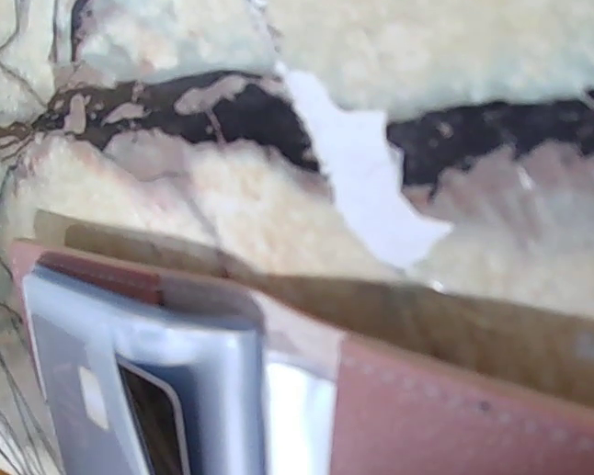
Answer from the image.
### How far away from the viewer does the point at [350, 227] sit?
a: 5.1 centimeters
b: 7.9 centimeters
b

### How far away from the viewer does the point at [496, 138] sit?
a: 1.4 centimeters
b: 6.4 centimeters
c: 3.0 centimeters
d: 0.6 centimeters
b

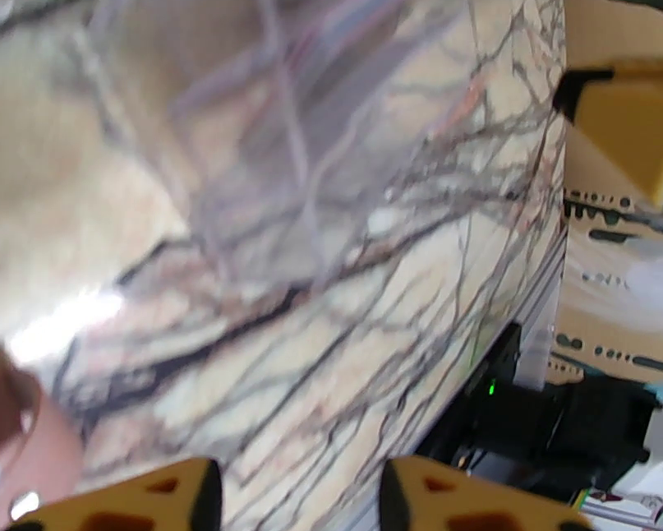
### How far away from the viewer does the point at [342, 381] sit?
a: 25.5 centimeters
b: 51.0 centimeters
a

### How far away from the viewer does the point at [320, 391] sit?
a: 91.9 centimeters
b: 47.0 centimeters
c: 24.1 centimeters
d: 12.3 centimeters
c

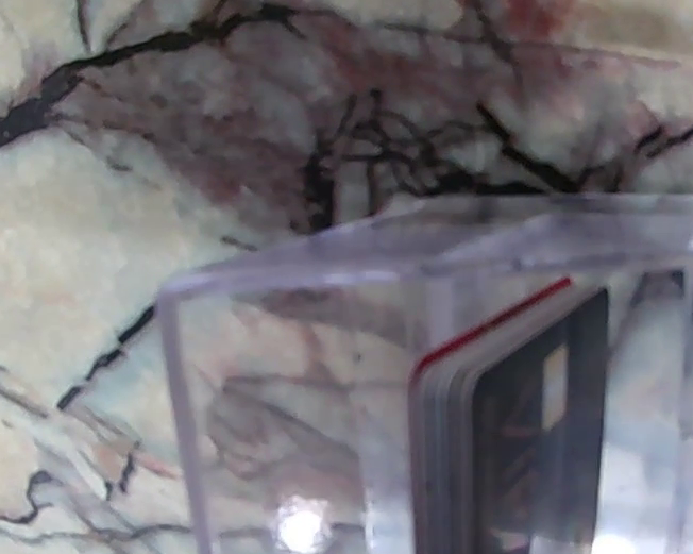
### How far away from the viewer does the point at [41, 432] sit?
a: 10.1 centimeters
b: 17.5 centimeters
b

### How far away from the viewer does the point at [488, 179] sit?
a: 7.5 centimeters
b: 13.6 centimeters
b

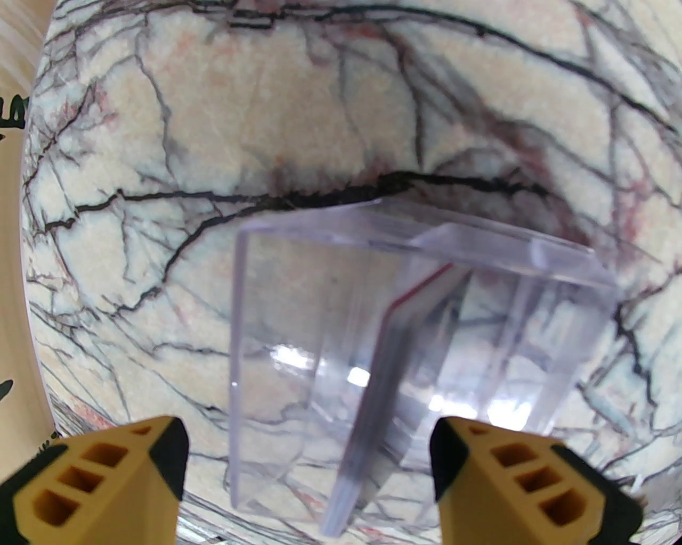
### How far away from the viewer does the point at [480, 432] sit?
a: 4.4 centimeters
b: 7.3 centimeters
b

### How far away from the viewer does the point at [179, 118] sit?
a: 13.4 centimeters
b: 37.4 centimeters
c: 62.6 centimeters
d: 22.4 centimeters
a

